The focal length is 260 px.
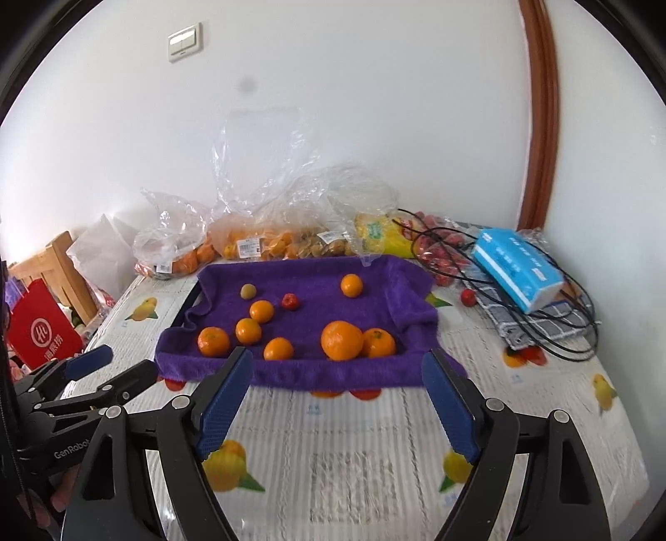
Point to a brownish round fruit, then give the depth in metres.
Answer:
[248,291], 0.387 metres

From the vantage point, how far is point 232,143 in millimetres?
321

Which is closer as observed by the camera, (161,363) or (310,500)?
(310,500)

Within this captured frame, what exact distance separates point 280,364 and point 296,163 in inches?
11.28

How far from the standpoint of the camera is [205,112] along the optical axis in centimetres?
40.9

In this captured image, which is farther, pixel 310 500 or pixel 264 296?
pixel 264 296

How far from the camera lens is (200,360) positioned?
25.7 centimetres

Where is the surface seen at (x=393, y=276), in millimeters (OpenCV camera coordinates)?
(82, -9, 380)

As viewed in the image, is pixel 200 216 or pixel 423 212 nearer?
pixel 200 216

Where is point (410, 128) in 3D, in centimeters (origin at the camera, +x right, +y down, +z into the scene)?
(14.9, -31.8, 44.4)

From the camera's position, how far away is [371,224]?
18.21 inches

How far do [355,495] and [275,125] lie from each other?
487mm

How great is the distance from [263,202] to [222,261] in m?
0.261

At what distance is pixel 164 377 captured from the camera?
268 millimetres

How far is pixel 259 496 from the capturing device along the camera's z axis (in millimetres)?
166

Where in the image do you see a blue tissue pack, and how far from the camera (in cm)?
(516, 266), 31.9 cm

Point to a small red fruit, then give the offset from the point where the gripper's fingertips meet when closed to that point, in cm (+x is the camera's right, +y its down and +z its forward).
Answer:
[290, 302], offset (-6.9, -0.9, 23.0)

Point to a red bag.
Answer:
(42, 329)

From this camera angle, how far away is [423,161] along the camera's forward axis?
0.485 metres

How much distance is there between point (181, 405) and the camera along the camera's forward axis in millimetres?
67

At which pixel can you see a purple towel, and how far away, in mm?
[316,275], 424 mm

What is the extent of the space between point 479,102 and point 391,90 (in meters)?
0.199
